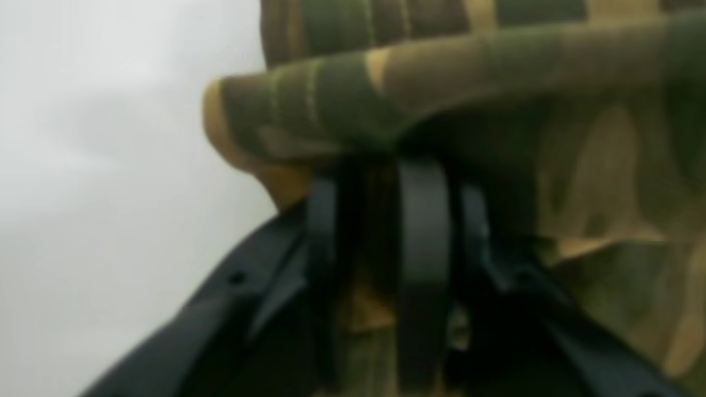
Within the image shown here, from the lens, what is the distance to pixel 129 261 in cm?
16.1

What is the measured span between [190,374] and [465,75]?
0.221ft

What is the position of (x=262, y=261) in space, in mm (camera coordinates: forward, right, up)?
(91, -14, -10)

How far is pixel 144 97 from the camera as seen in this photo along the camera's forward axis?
15.8 cm

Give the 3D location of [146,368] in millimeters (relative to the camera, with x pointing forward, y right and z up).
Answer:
(68, -25, -20)

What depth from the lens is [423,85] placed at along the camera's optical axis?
10.0 centimetres

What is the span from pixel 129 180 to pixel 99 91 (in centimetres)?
2.6

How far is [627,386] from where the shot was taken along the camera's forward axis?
0.061 metres

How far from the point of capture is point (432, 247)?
8.6 cm

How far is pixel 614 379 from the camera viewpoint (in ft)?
0.204

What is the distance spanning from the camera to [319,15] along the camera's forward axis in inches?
4.53

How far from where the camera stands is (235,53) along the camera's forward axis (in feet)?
0.498

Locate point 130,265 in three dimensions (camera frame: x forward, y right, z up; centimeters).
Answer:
(16.1, -6.2, -1.9)

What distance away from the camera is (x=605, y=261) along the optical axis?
0.122 m
